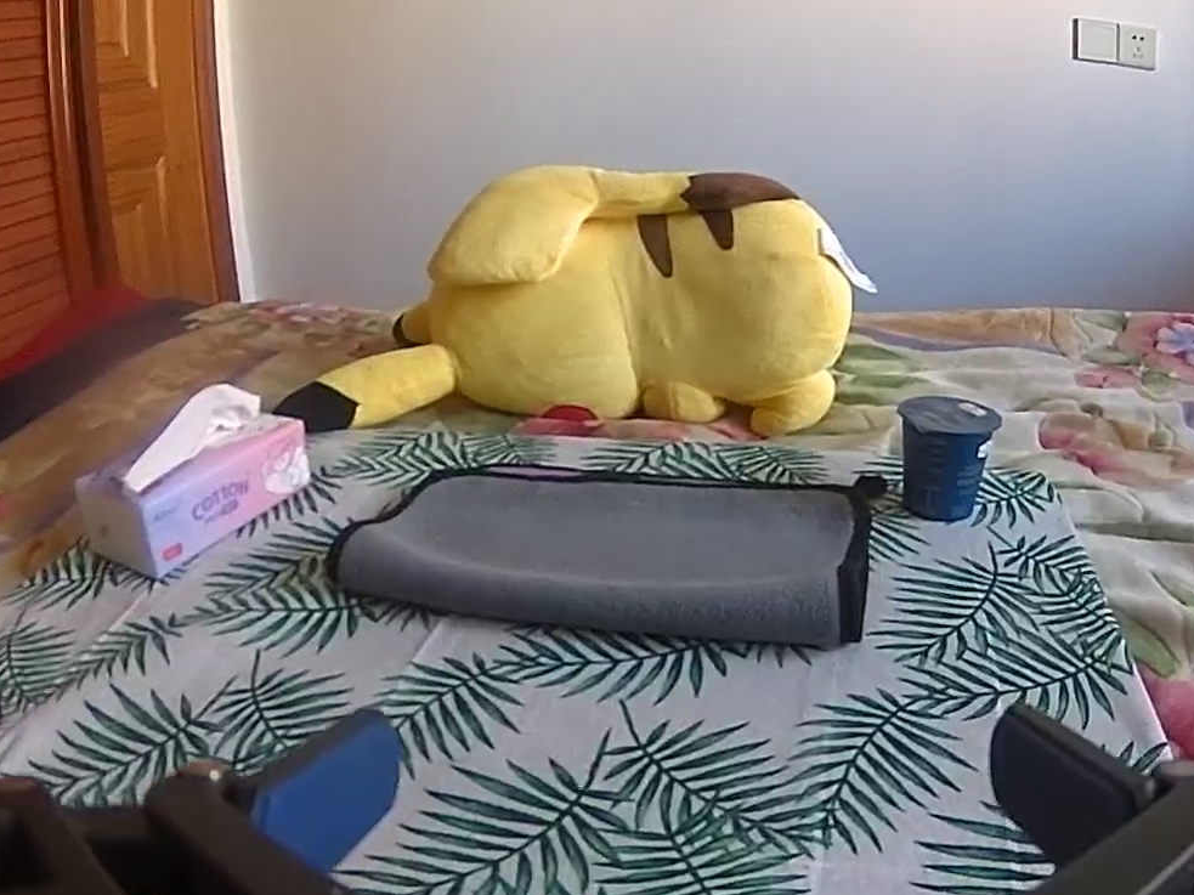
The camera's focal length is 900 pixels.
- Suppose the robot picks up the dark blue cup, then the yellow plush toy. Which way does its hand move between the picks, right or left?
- left
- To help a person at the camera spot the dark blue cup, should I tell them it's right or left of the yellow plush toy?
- right
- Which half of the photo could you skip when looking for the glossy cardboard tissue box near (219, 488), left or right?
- right
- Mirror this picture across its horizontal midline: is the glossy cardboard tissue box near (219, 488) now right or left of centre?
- left
